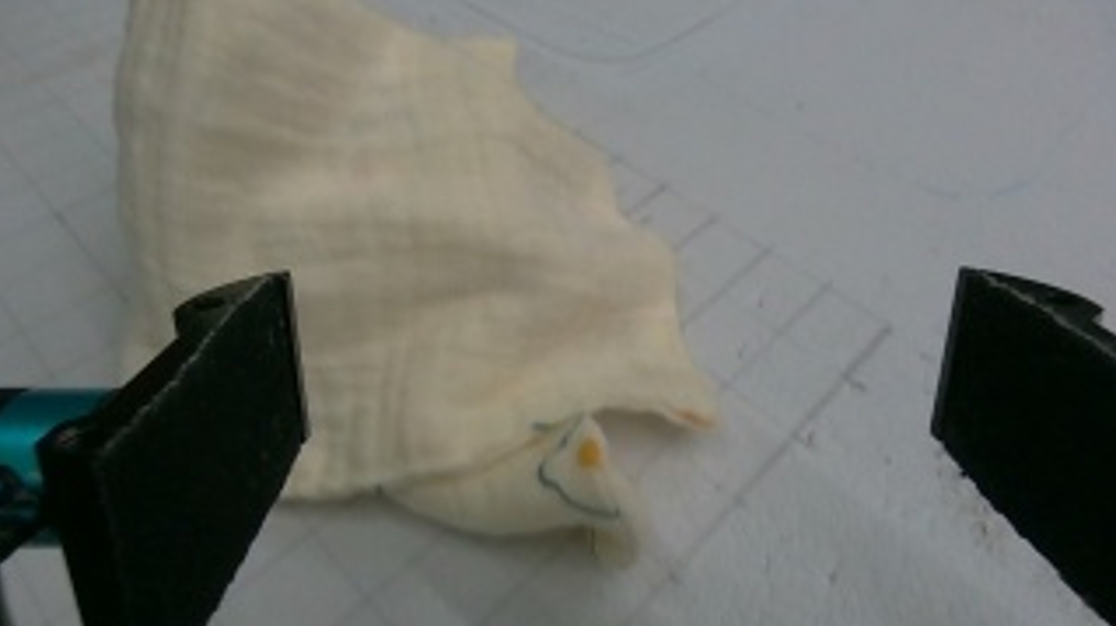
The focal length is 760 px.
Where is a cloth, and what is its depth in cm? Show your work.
Position in the image: (344, 155)
Opposite edges: (118, 120), (692, 425)
Apparent size = sqrt((692 - 118)^2 + (425 - 120)^2) = 650 px
True size ≈ 14.0 cm
Depth = focal length * true size / apparent size = 760 * 14.0 / 650 = 16.4 cm
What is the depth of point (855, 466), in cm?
17.2
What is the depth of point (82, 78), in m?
0.274
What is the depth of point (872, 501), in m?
0.167
